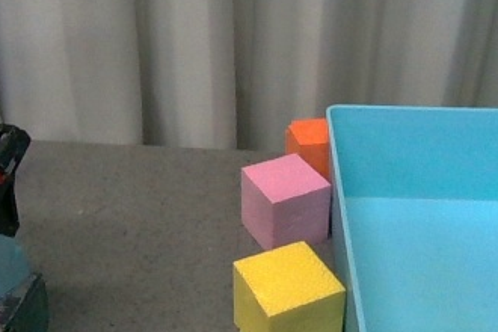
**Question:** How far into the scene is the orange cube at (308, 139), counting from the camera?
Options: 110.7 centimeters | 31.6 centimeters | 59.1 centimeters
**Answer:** 59.1 centimeters

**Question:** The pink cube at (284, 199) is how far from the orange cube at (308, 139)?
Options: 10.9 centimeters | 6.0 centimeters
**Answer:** 10.9 centimeters

